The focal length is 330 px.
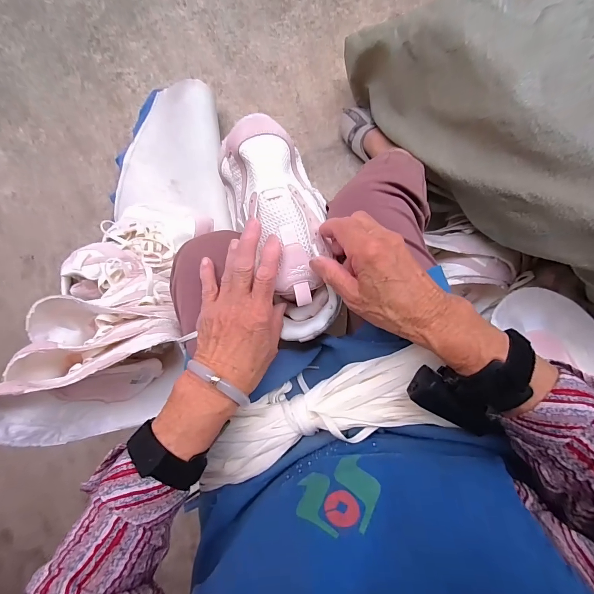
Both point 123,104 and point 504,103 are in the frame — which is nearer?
point 504,103

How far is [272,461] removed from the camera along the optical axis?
0.34 meters

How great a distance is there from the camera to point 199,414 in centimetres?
27.2

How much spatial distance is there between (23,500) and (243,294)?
0.98 metres

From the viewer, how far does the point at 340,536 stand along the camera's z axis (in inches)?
8.75

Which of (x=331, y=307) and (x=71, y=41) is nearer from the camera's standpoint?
(x=331, y=307)

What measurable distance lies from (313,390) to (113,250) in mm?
433

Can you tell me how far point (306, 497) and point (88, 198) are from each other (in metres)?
0.91

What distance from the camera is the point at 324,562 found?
210 mm

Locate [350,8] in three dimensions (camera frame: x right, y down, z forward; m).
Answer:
(0.126, -0.680, 0.784)

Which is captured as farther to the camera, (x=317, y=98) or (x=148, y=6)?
(x=148, y=6)

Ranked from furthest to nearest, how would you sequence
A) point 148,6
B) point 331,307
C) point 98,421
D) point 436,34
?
point 148,6
point 436,34
point 98,421
point 331,307

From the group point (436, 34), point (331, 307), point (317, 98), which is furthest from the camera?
point (317, 98)

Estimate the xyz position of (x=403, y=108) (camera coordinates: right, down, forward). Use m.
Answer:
(0.186, -0.332, 0.585)

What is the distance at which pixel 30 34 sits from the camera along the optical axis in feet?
2.97

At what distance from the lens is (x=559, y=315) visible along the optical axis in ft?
1.75

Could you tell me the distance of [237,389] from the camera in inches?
11.26

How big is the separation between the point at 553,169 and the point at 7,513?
4.549 ft

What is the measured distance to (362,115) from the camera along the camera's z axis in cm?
71.9

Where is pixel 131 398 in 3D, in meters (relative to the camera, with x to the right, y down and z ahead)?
(-0.222, 0.135, 0.445)

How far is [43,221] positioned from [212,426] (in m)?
0.87

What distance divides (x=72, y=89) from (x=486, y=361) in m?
1.13

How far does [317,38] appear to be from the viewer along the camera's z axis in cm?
79.5
